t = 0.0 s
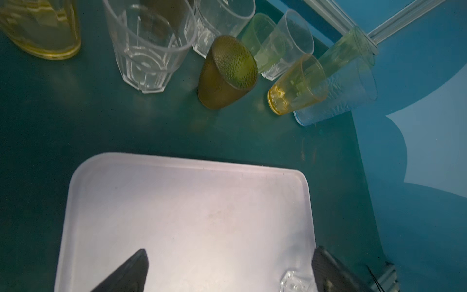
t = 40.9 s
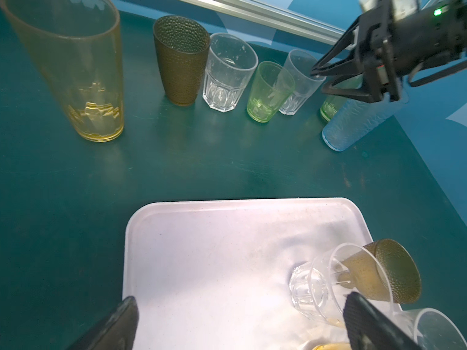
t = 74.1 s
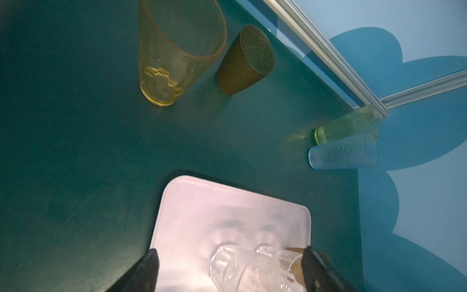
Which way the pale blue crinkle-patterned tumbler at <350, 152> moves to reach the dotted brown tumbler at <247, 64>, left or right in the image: left.
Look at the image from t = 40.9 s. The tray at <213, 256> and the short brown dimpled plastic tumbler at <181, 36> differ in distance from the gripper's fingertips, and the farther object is the short brown dimpled plastic tumbler.
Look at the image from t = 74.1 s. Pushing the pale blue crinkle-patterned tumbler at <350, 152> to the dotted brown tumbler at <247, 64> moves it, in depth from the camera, closer
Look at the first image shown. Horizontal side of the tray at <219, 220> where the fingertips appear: right
